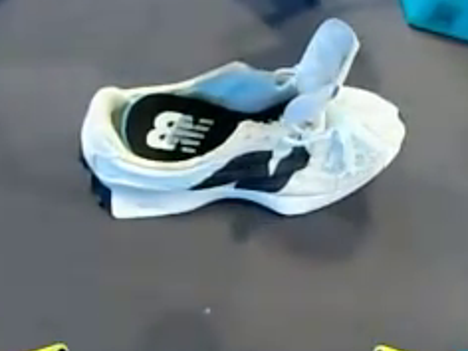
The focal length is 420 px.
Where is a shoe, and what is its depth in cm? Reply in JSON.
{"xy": [284, 139], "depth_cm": 31.5}
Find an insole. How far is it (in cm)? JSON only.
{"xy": [165, 129], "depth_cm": 31.6}
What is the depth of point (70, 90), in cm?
40.8
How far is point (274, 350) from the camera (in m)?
0.344
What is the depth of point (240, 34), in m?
0.447
